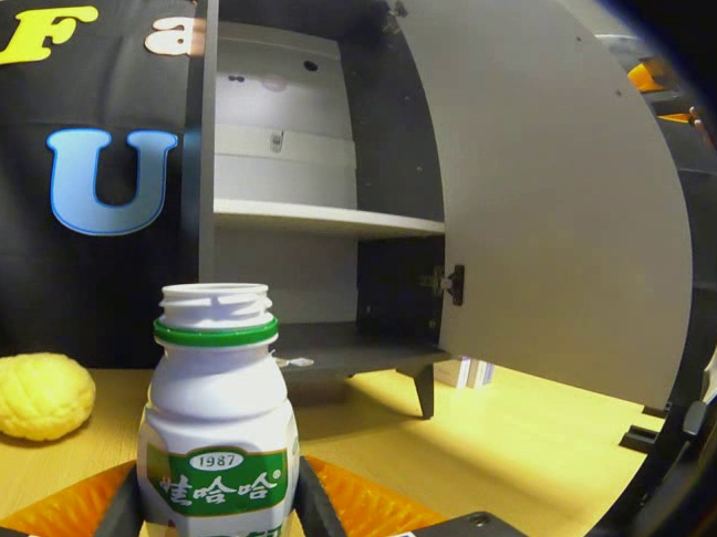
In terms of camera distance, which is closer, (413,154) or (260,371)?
(260,371)

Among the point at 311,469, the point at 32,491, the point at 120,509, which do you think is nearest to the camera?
the point at 120,509

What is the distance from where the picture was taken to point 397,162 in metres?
0.660

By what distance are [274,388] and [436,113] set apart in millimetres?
575

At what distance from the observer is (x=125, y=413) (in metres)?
0.425

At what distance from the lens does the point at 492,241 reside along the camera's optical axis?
45.7 centimetres

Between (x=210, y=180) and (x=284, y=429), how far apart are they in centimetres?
31.9

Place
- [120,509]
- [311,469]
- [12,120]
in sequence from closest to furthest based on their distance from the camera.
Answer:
1. [120,509]
2. [311,469]
3. [12,120]

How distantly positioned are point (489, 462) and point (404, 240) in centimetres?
42.6

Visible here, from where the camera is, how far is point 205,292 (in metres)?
0.089

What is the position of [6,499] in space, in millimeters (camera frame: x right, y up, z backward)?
(-311, -270, -138)

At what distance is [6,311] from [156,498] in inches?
31.41

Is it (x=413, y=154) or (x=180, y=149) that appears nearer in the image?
(x=413, y=154)

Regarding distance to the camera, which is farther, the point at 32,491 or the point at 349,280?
the point at 349,280

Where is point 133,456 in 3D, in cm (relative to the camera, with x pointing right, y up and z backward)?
(-25.7, -27.3, -31.4)

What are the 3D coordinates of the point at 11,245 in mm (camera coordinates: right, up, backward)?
(-733, 79, -491)

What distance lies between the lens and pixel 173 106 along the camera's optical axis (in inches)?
29.35

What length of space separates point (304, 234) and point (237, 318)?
23.65 inches

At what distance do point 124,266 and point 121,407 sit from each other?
0.381 meters

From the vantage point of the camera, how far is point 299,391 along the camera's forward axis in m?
0.618

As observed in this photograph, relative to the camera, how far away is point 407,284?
62.2 centimetres

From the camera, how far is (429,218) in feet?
1.909

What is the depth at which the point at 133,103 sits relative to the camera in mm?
678
